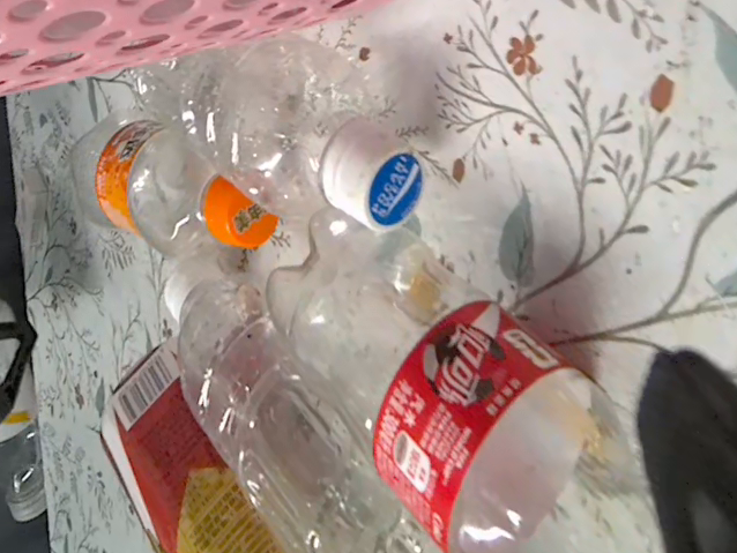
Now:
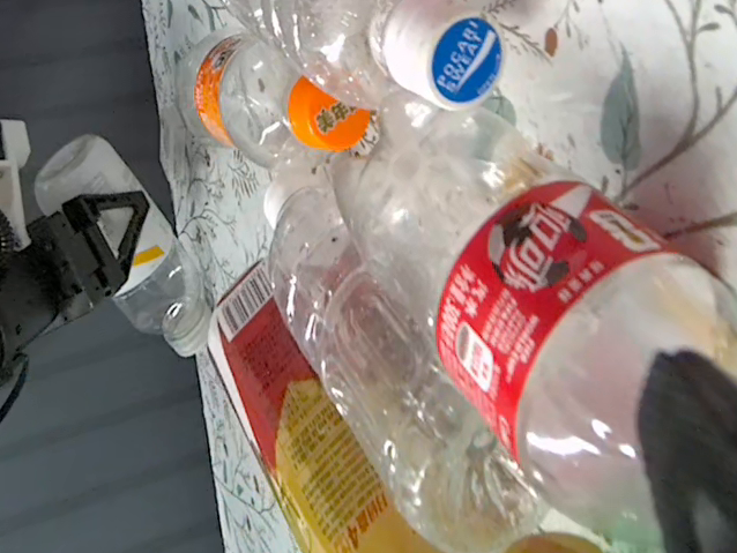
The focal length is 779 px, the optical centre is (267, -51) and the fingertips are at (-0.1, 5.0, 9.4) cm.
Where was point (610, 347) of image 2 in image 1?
[519, 450]
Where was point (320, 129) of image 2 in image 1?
[236, 228]
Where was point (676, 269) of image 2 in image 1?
[571, 381]
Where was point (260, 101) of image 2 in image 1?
[174, 195]
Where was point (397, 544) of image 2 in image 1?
out of view
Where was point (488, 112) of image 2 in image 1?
[402, 228]
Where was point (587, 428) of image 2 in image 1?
[504, 518]
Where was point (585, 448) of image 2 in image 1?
[502, 535]
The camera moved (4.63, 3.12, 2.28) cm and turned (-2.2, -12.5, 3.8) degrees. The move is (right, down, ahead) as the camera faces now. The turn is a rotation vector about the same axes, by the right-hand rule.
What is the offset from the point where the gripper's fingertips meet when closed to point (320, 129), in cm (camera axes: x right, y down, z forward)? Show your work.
Same point in image 1: (236, 228)
Lens distortion: small
With the camera's turn undone = (236, 228) rotated by (2.2, 12.5, -3.8) degrees = (425, 195)
Shift in x = 425 - 320 = 105 px
Pixels from centre = 425 - 267 = 158 px
Depth = (focal length * move right - pixels from centre * move ahead) / shift = (779 * 4.63 - 158 * 2.28) / 105 = (3606.77 - 360.24) / 105 = 3246.53 / 105 = 30.9 cm
Right of the camera ≈ 2.1 cm
Down from the camera ≈ 6.7 cm
From the fingertips = (right, down, depth) - fingertips = (2.1, 6.7, 30.9) - (-0.1, 5.0, 9.4) = (2.2, 1.7, 21.5) cm
Between the fingers? no
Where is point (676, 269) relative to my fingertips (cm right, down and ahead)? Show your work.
Same point in image 1: (571, 381)
Lens distortion: small
With the camera's turn undone = (571, 381) rotated by (2.2, 12.5, -3.8) degrees = (811, 364)
Shift in x = 811 - 676 = 135 px
Pixels from centre = 811 - 267 = 544 px
Depth = (focal length * move right - pixels from centre * move ahead) / shift = (779 * 4.63 - 544 * 2.28) / 135 = (3606.77 - 1240.32) / 135 = 2366.45 / 135 = 17.5 cm
Right of the camera ≈ 9.2 cm
Down from the camera ≈ 6.8 cm
From the fingertips = (right, down, depth) - fingertips = (9.2, 6.8, 17.5) - (-0.1, 5.0, 9.4) = (9.3, 1.8, 8.1) cm
Between the fingers? no
